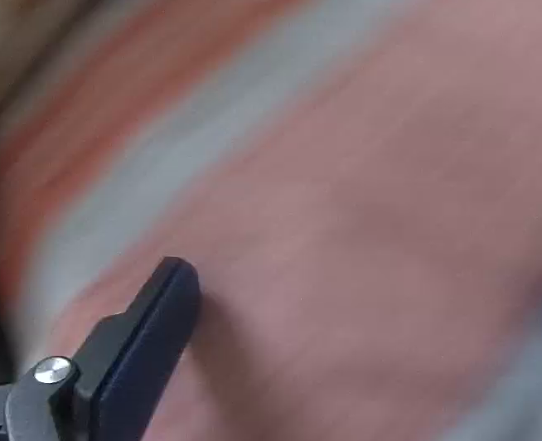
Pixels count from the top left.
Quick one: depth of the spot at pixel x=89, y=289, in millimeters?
137 mm.
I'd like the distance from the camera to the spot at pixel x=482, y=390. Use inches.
3.8 in.
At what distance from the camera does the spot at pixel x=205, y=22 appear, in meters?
0.161 m.
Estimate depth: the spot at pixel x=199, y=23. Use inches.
6.4 in.
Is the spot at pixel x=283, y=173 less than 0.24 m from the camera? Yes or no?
Yes.
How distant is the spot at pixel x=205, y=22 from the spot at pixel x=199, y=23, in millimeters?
2 mm.
